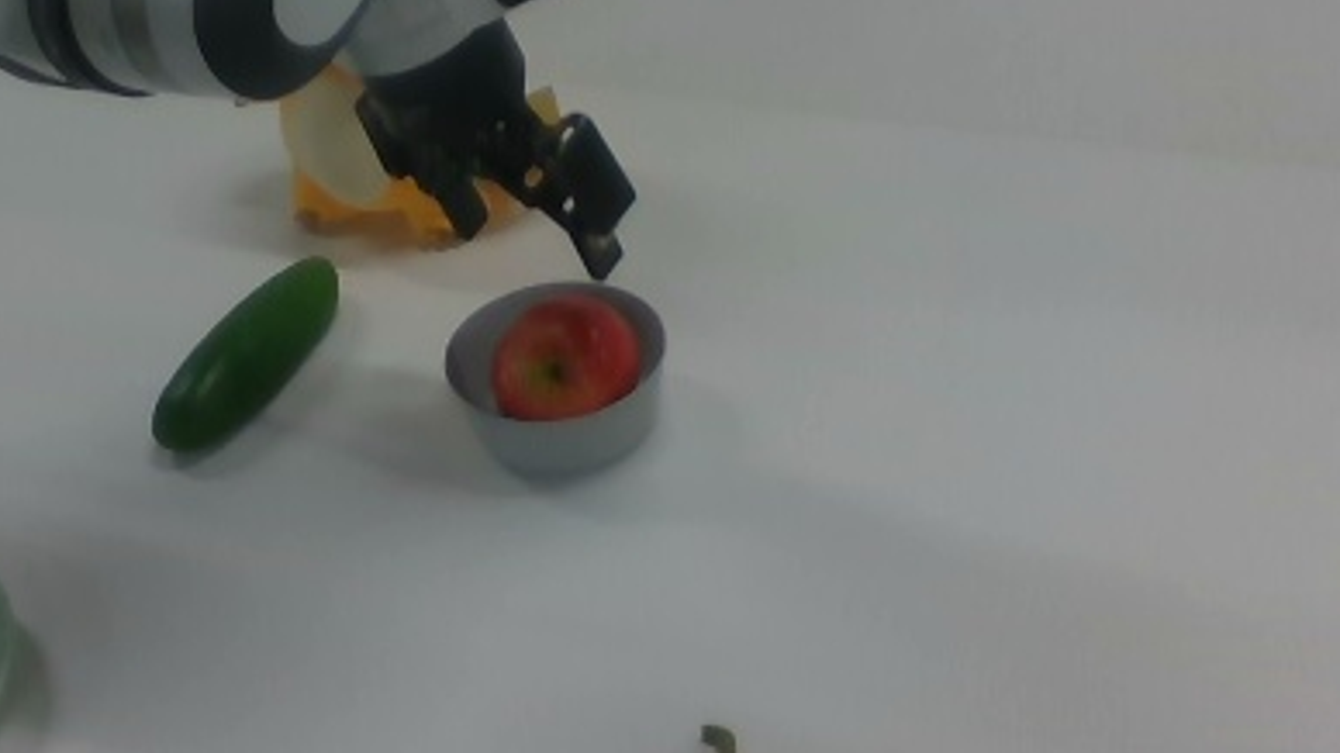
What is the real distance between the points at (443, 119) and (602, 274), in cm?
13.0
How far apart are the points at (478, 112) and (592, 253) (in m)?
0.11
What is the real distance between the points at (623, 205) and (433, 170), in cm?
10.3
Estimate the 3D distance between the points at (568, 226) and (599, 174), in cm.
3.9
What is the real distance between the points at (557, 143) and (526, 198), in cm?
4.6
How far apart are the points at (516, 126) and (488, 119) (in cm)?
1.8
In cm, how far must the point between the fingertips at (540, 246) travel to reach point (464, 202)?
4.8
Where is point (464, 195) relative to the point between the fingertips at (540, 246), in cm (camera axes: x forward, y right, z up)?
1.6, -3.8, 2.7
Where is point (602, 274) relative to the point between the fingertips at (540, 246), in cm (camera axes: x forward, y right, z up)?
-4.1, 2.7, -1.2
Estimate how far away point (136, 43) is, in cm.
85.0
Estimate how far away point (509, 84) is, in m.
0.98
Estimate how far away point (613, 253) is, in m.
1.03
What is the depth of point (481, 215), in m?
1.11
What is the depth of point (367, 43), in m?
0.94
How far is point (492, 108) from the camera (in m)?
0.98
